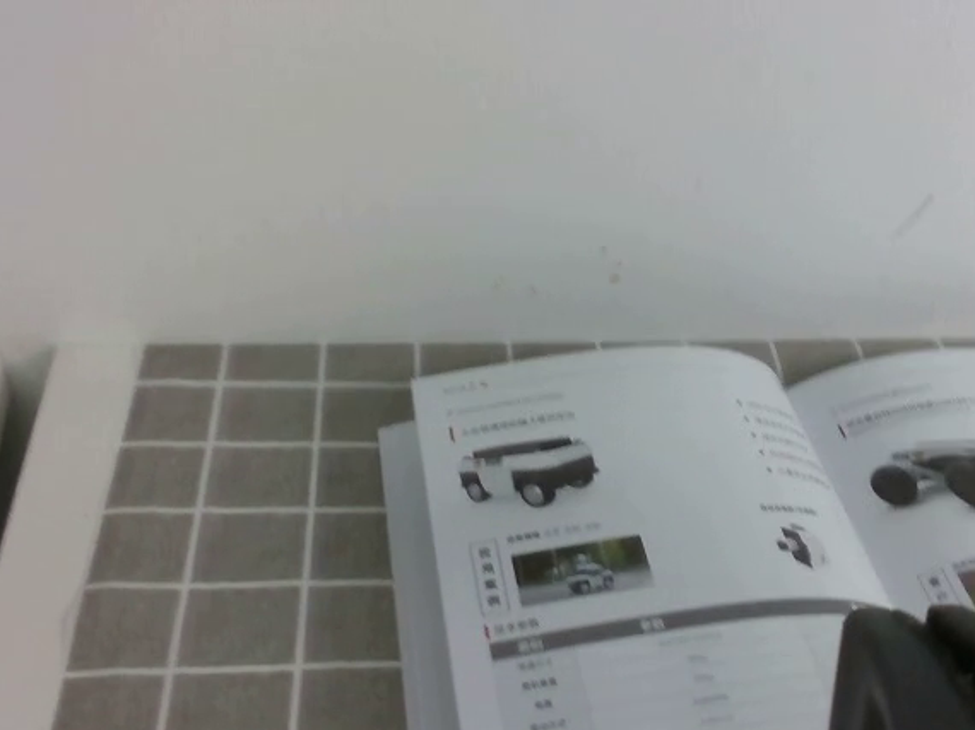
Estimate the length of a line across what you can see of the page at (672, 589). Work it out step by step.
Real span ≈ 19.5 cm
Edges: (444, 621), (868, 563)
Span in the image = √((868 - 444)² + (621 - 563)²) = 428 px
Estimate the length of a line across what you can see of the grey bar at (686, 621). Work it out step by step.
Real span ≈ 16.0 cm
Edges: (490, 648), (852, 600)
Span in the image = √((852 - 490)² + (648 - 600)²) = 365 px
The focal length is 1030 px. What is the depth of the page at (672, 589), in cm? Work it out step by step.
Depth = focal length · real span / span in the image = 1030 · 19.5 / 428 = 46.9 cm
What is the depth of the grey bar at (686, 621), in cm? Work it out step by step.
Depth = focal length · real span / span in the image = 1030 · 16.0 / 365 = 45.2 cm
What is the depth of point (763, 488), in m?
0.489
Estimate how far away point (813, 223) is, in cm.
51.2
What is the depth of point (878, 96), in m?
0.457
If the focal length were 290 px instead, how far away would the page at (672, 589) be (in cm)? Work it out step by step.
Depth = focal length · real span / span in the image = 290 · 19.5 / 428 = 13.2 cm
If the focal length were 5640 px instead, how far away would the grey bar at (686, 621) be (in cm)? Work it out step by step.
Depth = focal length · real span / span in the image = 5640 · 16.0 / 365 = 247.2 cm
